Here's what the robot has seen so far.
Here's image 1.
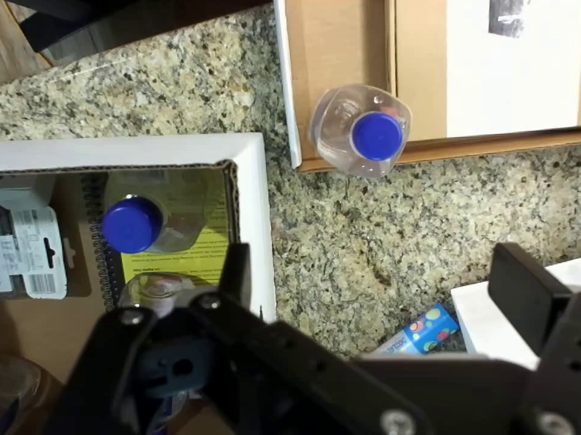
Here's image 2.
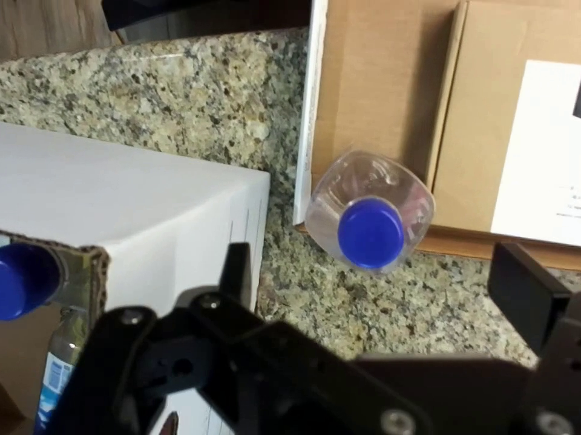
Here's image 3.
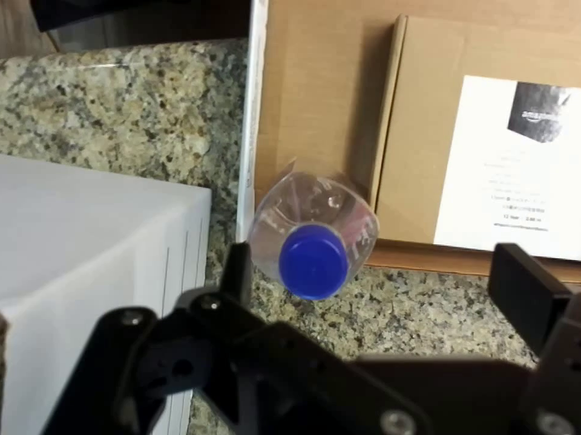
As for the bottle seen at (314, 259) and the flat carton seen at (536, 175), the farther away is the flat carton.
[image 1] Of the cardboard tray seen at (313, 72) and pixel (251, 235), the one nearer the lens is pixel (251, 235).
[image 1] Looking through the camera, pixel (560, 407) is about 7.2cm away.
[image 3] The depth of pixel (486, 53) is 31.4cm.
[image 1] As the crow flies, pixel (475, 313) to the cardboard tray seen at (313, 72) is 28.5cm.
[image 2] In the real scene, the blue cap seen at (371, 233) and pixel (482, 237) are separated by 19.2cm, point to point.
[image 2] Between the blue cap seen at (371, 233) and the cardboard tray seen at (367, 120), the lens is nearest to the blue cap.
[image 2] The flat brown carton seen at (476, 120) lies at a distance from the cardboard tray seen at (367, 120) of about 8.3cm.
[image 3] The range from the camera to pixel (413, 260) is 34.4cm.
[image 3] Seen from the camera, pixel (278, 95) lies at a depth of 34.9cm.
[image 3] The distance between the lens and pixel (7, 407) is 12.3cm.
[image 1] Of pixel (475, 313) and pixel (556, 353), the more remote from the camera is pixel (475, 313).
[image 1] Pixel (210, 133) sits 45.5cm from the camera.
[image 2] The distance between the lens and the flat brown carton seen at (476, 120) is 32.6cm.
